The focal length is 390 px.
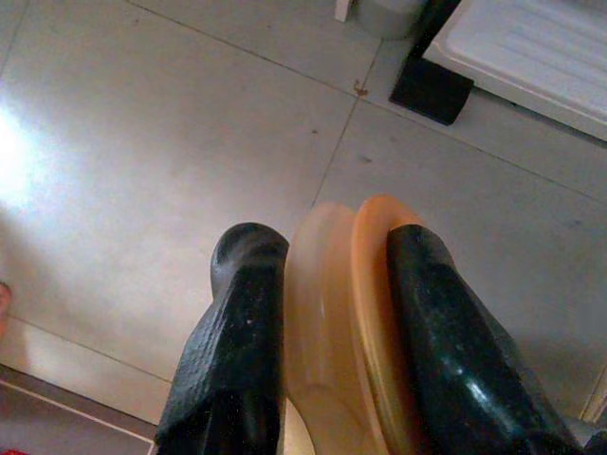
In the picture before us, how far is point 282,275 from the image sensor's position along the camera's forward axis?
7.4 centimetres

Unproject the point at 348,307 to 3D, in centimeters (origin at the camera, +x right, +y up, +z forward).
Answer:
(0.8, -1.6, 7.2)

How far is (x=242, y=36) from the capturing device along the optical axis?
0.668 m

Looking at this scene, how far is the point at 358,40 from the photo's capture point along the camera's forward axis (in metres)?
0.662

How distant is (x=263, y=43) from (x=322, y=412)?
0.699 metres

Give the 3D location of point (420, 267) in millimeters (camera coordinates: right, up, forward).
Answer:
(21, -8, 70)

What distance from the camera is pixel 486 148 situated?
2.171ft

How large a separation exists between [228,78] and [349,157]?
253 millimetres

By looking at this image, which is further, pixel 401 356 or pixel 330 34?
pixel 330 34

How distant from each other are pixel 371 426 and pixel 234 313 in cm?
2.8

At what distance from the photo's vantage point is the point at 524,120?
653mm

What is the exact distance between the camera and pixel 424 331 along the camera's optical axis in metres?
0.060

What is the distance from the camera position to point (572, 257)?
673 millimetres

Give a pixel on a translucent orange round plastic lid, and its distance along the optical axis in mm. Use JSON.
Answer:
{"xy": [347, 322], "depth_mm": 70}

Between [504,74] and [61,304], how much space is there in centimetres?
85.1

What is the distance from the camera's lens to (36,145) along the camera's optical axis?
2.258ft
